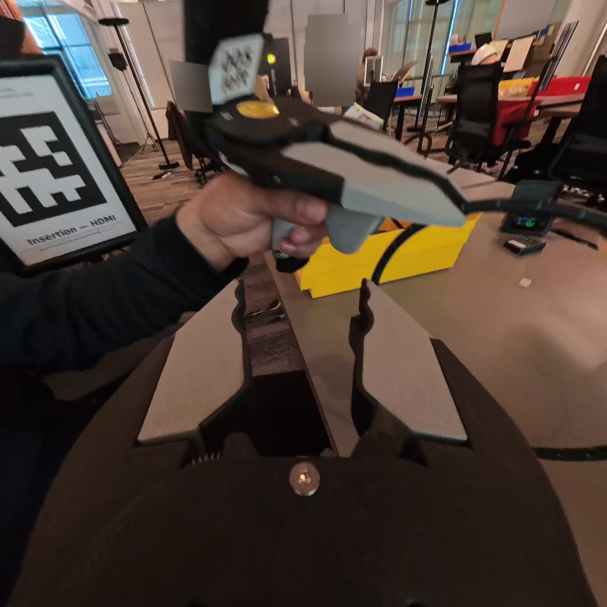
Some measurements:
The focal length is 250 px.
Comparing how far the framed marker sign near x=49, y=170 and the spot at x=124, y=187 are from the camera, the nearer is the framed marker sign near x=49, y=170.
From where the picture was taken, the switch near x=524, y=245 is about 475 millimetres away.
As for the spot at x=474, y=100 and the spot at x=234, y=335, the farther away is the spot at x=474, y=100.
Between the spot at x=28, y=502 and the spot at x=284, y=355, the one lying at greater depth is the spot at x=284, y=355.
